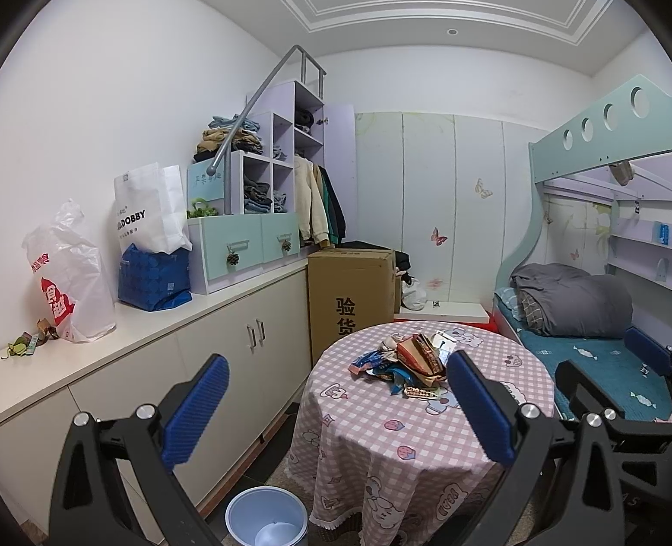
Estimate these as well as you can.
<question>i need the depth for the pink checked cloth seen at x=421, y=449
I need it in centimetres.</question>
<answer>32.5 centimetres</answer>
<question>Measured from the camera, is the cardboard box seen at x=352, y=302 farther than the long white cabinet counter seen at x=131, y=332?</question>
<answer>yes</answer>
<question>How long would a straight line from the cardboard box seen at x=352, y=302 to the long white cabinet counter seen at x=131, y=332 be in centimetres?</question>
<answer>107.8 centimetres</answer>
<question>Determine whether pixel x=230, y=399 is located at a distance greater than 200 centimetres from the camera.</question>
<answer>no</answer>
